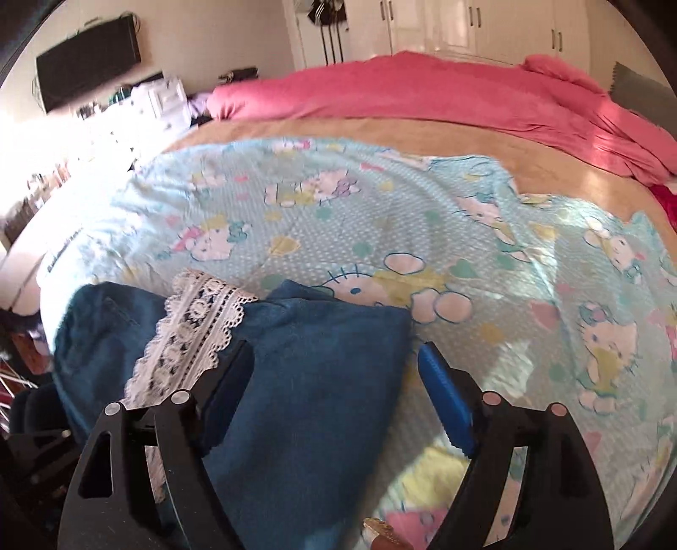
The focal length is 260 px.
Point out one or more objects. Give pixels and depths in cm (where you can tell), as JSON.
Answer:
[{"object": "pants", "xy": [313, 401], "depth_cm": 13.9}, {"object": "lace", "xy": [190, 338]}, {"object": "light blue printed sheet", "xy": [381, 220], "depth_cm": 25.4}, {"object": "pink blanket", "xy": [423, 93], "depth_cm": 47.0}]

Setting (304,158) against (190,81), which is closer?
(304,158)

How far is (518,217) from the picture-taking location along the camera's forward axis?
237 millimetres

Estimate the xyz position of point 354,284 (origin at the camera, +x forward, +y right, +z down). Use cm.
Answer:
(20.7, 1.5, 0.4)

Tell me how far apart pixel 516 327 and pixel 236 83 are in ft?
3.182

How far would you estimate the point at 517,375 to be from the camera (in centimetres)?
13.5

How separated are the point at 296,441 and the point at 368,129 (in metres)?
0.527

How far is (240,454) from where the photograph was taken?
4.76 inches

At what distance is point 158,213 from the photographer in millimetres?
352

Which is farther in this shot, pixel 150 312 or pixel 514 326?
pixel 150 312

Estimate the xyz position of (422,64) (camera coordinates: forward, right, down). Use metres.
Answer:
(0.645, 0.305, -0.758)

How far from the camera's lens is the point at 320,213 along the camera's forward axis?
28.0 cm

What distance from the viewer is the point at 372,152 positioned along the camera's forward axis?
35.7cm

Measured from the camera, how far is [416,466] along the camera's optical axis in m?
0.109

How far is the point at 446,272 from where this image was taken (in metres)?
0.202

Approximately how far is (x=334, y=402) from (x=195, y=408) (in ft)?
0.291

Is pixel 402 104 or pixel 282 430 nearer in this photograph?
pixel 282 430

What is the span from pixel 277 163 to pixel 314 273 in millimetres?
263
